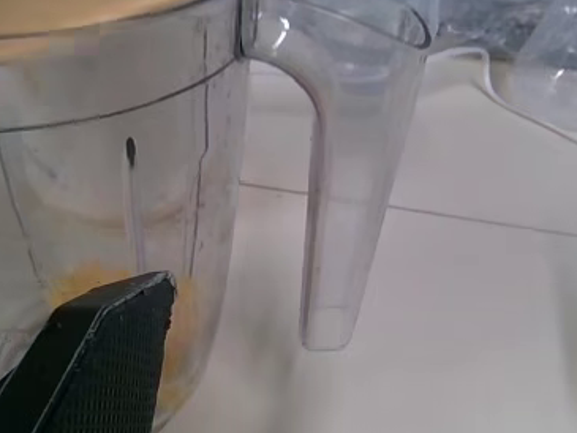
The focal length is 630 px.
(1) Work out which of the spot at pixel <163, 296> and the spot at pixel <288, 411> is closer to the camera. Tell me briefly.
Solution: The spot at pixel <163, 296>, by the look of it.
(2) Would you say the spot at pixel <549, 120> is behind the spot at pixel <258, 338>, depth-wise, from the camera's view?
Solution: yes
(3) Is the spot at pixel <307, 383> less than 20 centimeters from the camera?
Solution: no
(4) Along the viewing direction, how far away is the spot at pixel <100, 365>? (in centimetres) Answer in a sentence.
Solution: It's roughly 7.1 centimeters from the lens.
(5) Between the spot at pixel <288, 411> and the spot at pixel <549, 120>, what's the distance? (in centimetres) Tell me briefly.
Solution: Somewhere around 34.9 centimeters.
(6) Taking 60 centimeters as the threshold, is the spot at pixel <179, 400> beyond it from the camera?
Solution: no
